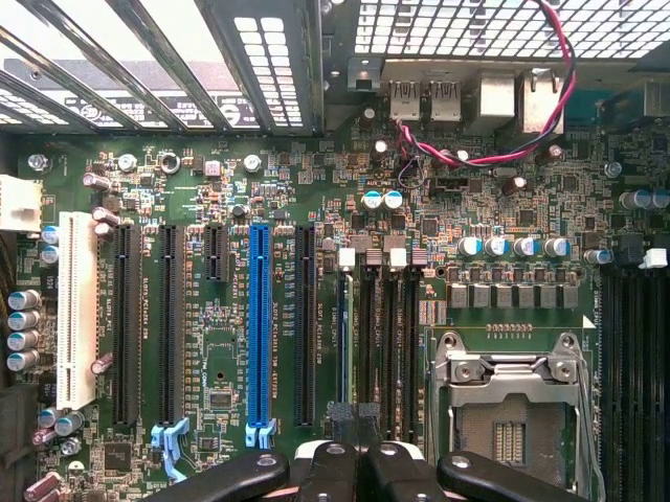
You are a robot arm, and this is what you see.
**Question:** Is the spot at (568, 66) set back farther from the camera than the spot at (285, 256)?
1) Yes
2) No
**Answer:** 2

**Question:** How far from the camera would you say the metal processor socket located at (513, 402) is?
1) 0.685m
2) 0.293m
3) 0.448m
4) 0.192m
**Answer:** 4

**Question:** Which is closer to the camera if you compare the spot at (60, 199) and the spot at (418, 51)?
1) the spot at (60, 199)
2) the spot at (418, 51)
**Answer:** 2

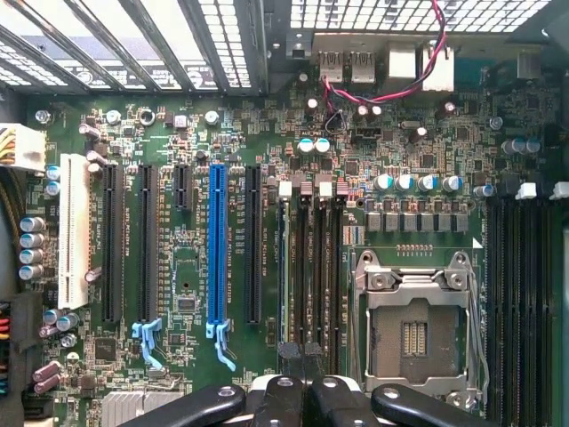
**Question:** Is the spot at (498, 404) set back farther from the camera than the spot at (138, 15)?
1) No
2) Yes
**Answer:** 2

**Question:** How far from the camera would you say the empty CPU socket located at (413, 334) is?
1) 0.456m
2) 0.209m
**Answer:** 2

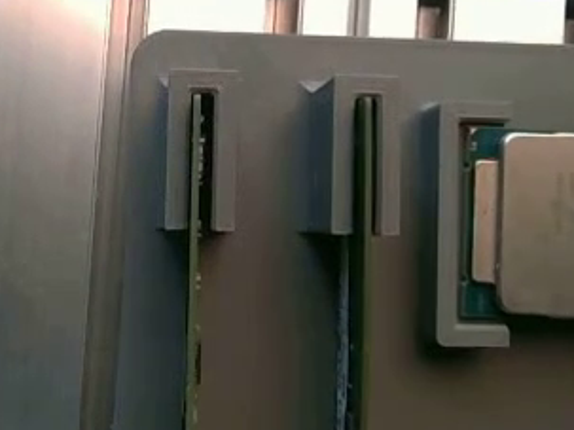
**Question:** Is the silver processor chip located at (569, 224) set back farther from the camera than the ram located at (194, 300)?
1) No
2) Yes
**Answer:** 2

**Question:** How far from the camera would you say the spot at (258, 256) is?
1) 0.186m
2) 0.099m
**Answer:** 1

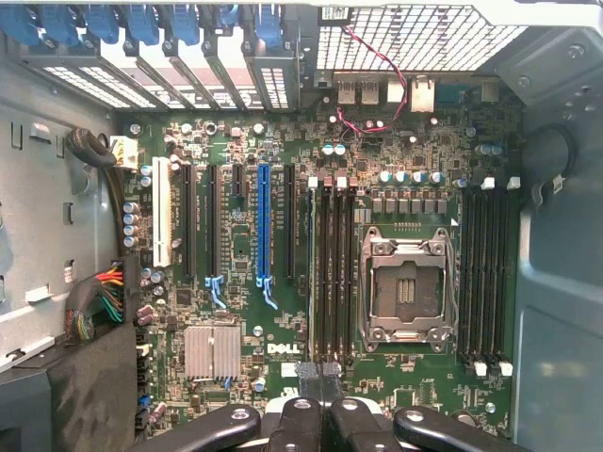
**Question:** Is the CPU socket located at (407, 288) set back farther from the camera than the spot at (576, 54)?
1) Yes
2) No
**Answer:** 1

**Question:** How far from the camera would you say the spot at (175, 297) is?
1) 0.310m
2) 0.580m
**Answer:** 1

